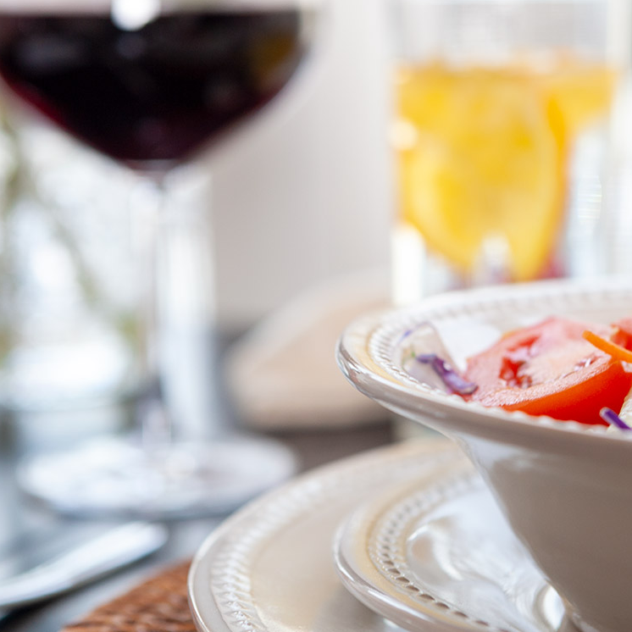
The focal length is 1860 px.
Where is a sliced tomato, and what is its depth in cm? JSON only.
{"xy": [549, 374], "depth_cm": 38.0}
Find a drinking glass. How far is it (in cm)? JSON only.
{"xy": [504, 126], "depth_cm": 57.2}
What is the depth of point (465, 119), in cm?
57.7
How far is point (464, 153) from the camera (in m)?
0.577
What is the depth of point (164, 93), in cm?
55.4
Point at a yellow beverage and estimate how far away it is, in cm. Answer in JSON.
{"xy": [493, 157], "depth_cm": 57.3}
